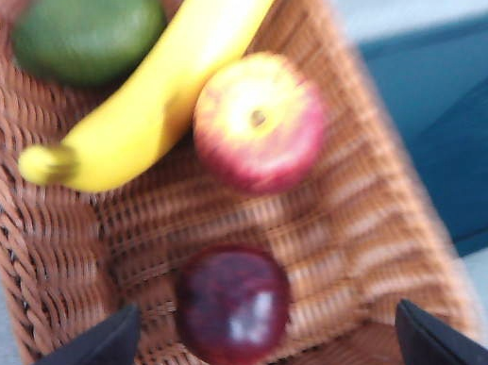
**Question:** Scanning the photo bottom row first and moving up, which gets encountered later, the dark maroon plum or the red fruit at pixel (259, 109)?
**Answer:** the red fruit

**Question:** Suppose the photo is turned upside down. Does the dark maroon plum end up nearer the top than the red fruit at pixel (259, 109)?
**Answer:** yes

